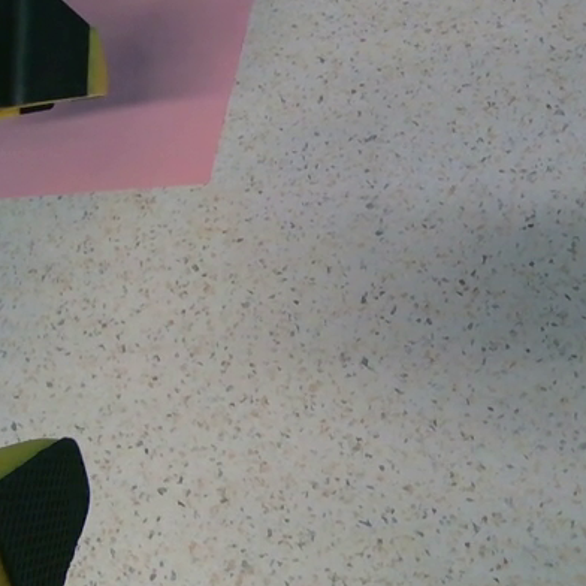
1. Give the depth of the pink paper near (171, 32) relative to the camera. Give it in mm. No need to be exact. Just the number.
420
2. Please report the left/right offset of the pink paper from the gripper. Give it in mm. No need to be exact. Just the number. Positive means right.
-138
